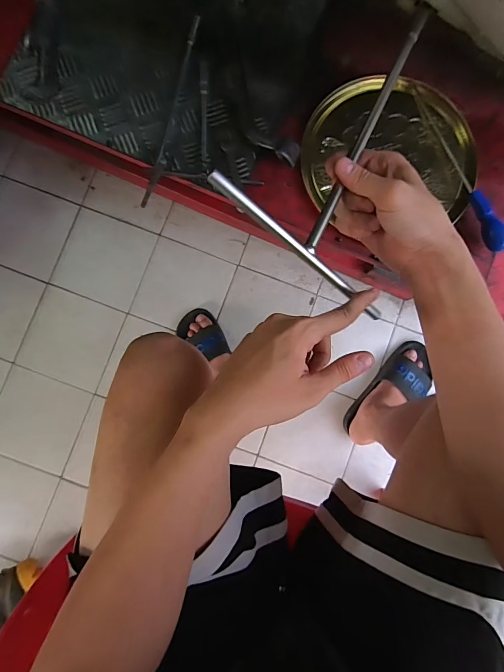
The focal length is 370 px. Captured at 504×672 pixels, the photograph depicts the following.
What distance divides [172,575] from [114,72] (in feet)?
2.179

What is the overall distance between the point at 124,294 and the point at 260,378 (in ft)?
2.271

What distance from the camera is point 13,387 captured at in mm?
860

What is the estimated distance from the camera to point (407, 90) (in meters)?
0.579

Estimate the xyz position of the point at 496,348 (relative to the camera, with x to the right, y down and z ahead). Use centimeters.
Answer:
(19.6, 1.0, 29.4)

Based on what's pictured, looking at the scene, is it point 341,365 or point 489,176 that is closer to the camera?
point 341,365

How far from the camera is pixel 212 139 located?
0.550m

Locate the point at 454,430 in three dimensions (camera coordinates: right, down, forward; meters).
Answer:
(0.172, 0.080, 0.312)

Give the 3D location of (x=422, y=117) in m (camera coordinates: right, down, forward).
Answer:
(0.266, -0.340, 0.572)

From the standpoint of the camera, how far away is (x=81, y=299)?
872mm

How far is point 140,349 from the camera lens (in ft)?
1.128

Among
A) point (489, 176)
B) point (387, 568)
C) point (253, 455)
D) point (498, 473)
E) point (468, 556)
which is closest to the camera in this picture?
point (498, 473)

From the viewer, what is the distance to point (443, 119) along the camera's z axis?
0.561 metres

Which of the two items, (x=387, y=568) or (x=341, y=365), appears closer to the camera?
(x=341, y=365)

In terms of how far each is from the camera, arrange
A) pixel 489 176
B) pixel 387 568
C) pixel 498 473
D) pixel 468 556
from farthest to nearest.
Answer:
pixel 489 176 > pixel 387 568 > pixel 468 556 > pixel 498 473

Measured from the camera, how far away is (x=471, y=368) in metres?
0.301

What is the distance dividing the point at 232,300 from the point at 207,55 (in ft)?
1.531

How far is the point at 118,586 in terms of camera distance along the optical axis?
0.260 metres

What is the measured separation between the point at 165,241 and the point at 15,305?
377 mm

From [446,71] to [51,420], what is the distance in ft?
3.352

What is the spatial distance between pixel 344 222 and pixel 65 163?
82.2 cm

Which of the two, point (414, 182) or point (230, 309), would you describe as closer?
point (414, 182)

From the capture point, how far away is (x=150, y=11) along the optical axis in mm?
578
